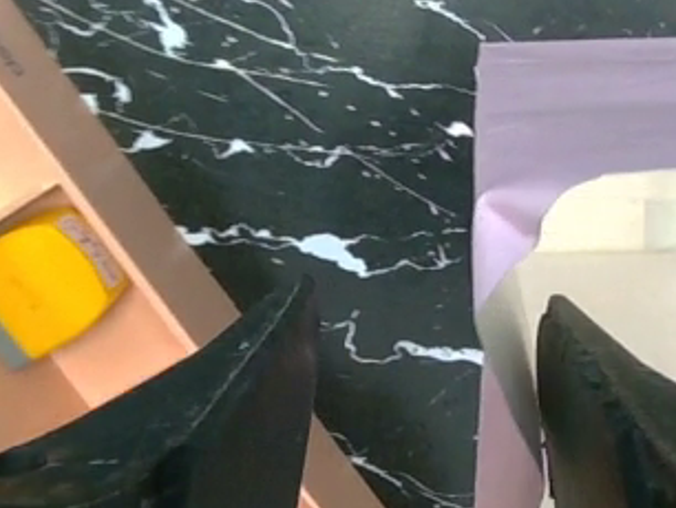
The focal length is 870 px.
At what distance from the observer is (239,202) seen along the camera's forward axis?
0.34 metres

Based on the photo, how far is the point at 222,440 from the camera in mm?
91

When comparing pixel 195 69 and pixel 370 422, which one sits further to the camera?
pixel 370 422

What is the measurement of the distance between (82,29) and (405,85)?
119 mm

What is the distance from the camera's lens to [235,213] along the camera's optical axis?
1.112ft

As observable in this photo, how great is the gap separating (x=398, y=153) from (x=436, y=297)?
5.9cm

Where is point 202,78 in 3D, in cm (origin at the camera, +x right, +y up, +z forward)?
(-4.9, 6.4, 32.1)

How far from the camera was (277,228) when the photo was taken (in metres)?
0.34

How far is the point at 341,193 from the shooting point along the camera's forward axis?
32.8 cm

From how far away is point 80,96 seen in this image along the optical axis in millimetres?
331

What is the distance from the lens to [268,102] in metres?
0.32

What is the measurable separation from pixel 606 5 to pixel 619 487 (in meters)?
0.24

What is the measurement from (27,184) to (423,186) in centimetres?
15.1

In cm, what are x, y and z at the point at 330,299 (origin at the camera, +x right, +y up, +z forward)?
(-0.2, -1.7, 34.6)

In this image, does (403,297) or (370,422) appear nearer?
(403,297)

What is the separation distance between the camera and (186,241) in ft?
1.14

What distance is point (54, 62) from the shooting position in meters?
0.33

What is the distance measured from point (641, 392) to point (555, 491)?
37mm

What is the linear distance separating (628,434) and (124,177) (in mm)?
272

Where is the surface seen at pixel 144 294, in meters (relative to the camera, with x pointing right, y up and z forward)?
(-0.066, -0.014, 0.310)

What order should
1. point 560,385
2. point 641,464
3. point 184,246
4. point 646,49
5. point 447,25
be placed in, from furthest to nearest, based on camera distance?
point 184,246
point 447,25
point 646,49
point 560,385
point 641,464

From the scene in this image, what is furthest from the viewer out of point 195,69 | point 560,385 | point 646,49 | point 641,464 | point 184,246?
point 184,246

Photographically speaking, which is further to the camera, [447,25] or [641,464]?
[447,25]
